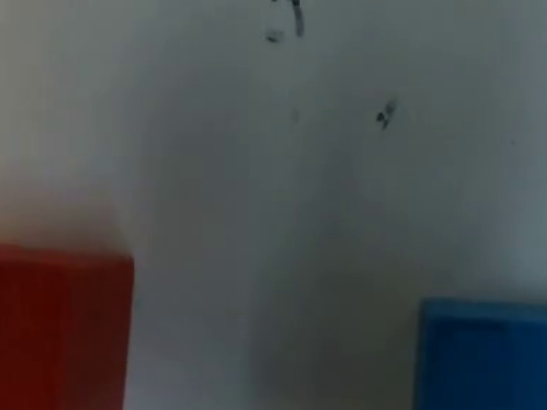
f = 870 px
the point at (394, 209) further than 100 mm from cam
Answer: yes
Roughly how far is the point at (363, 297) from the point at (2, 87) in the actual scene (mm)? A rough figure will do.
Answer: 117 mm
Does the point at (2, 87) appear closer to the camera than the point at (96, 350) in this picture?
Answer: no
